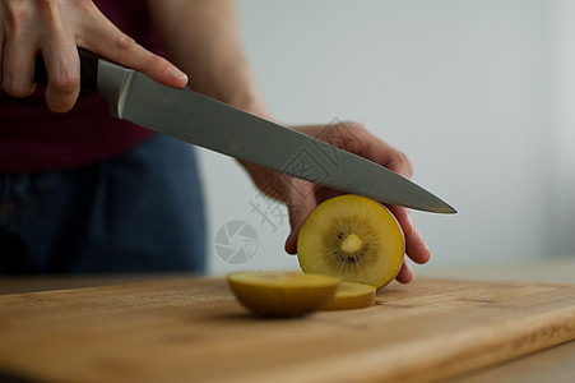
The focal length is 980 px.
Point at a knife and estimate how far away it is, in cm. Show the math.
Position in the image: (241, 134)
Edges: (38, 58), (455, 211)
Span in the image = √((455 - 38)² + (211 - 58)²) = 444 px
Physical span ≈ 24.4 cm
Distance from the camera = focal length · physical span / span in the image = 980 · 24.4 / 444 = 53.9 cm
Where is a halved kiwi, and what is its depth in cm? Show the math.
Position in the image: (282, 291)
Edges: (232, 290), (334, 294)
Span in the image = √((334 - 232)² + (294 - 290)²) = 102 px
Physical span ≈ 4.4 cm
Distance from the camera = focal length · physical span / span in the image = 980 · 4.4 / 102 = 42.3 cm
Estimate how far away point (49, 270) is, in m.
0.709
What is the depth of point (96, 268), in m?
0.707
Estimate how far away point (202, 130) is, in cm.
53.4
